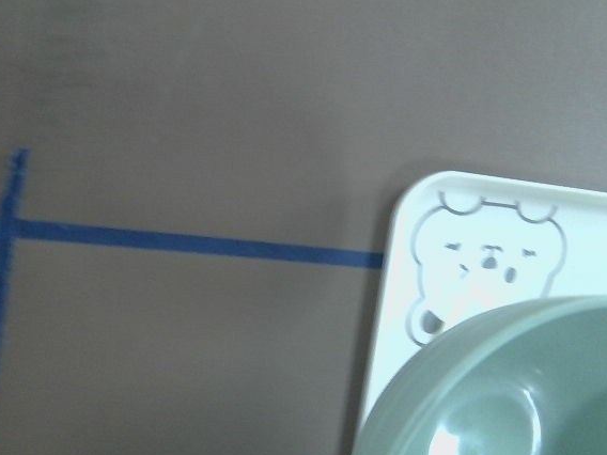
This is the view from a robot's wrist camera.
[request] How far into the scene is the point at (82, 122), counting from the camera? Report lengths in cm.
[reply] 25.6 centimetres
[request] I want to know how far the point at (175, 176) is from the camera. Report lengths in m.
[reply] 0.269 metres
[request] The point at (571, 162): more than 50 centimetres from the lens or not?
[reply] nope
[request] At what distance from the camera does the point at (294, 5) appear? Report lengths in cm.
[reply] 27.9 centimetres
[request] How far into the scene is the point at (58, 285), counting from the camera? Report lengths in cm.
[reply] 25.8 centimetres
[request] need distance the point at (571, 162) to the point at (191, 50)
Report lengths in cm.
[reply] 25.0 centimetres
